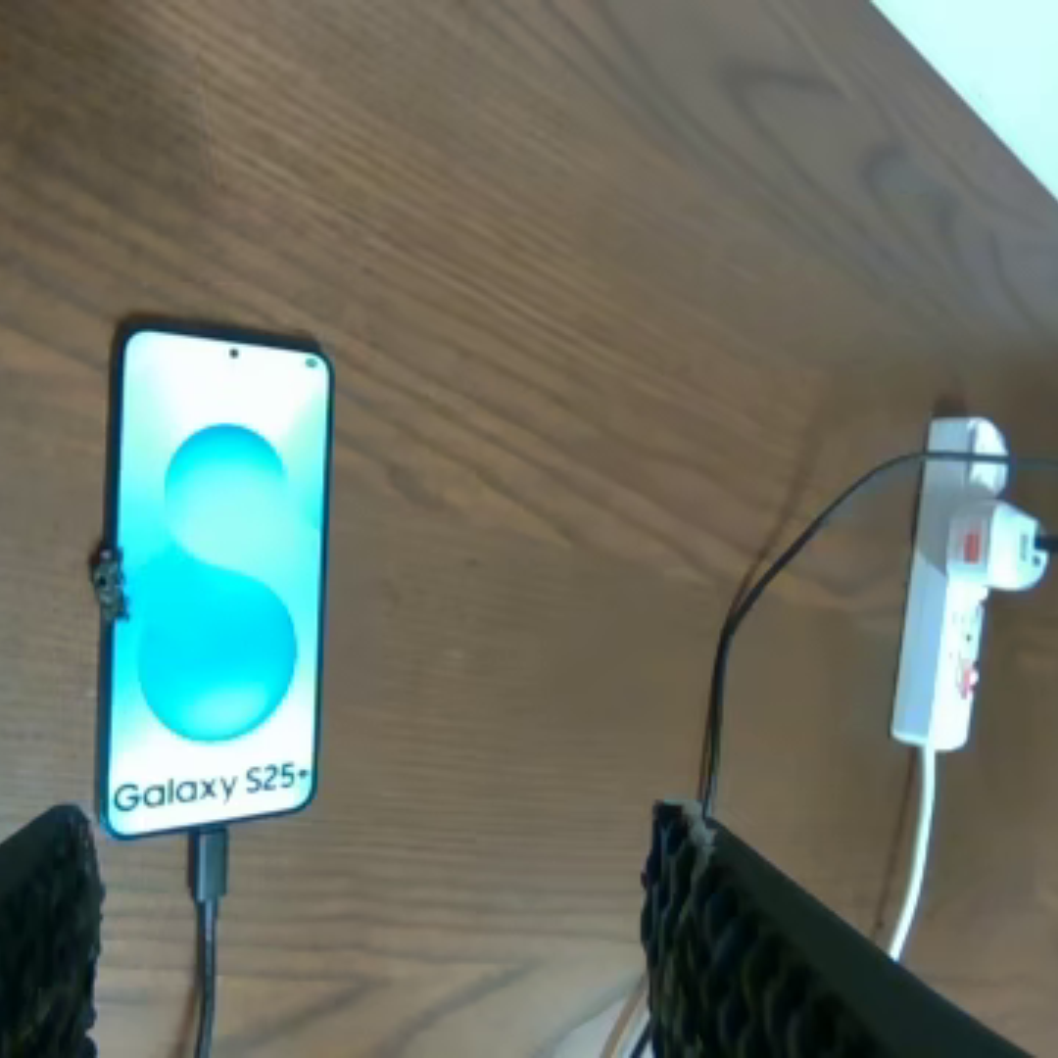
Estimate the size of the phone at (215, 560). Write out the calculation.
True size ≈ 15.9 cm
Edges: (205, 827), (224, 331)
Size in pixels = √((224 - 205)² + (827 - 331)²) = 496 px
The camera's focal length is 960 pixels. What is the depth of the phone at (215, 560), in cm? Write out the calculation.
Depth = focal length × true size / size in pixels = 960 × 15.9 / 496 = 30.8 cm
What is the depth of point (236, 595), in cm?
30.8
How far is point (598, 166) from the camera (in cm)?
41.4
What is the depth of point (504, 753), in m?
0.393
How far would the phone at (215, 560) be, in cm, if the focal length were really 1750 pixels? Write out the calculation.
Depth = focal length × true size / size in pixels = 1750 × 15.9 / 496 = 56.1 cm
